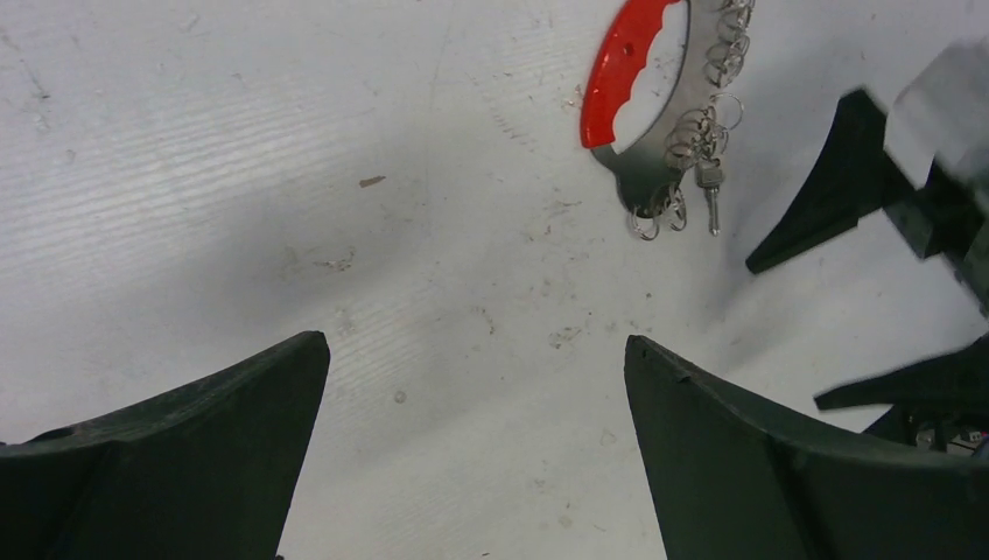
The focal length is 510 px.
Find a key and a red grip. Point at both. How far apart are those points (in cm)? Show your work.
Key: pixel (709, 174), depth ~ 32.7 cm
Red grip: pixel (637, 26), depth ~ 28.7 cm
Gap across the image ~ 9.6 cm
Depth gap = 32.7 - 28.7 = 4.0 cm
Straight-line distance = sqrt(gap across the image**2 + depth gap**2) = sqrt(9.6**2 + 4.0**2) = 10.4 cm
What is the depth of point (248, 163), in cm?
21.7
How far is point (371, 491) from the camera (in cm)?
26.3
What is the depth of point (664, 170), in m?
0.311
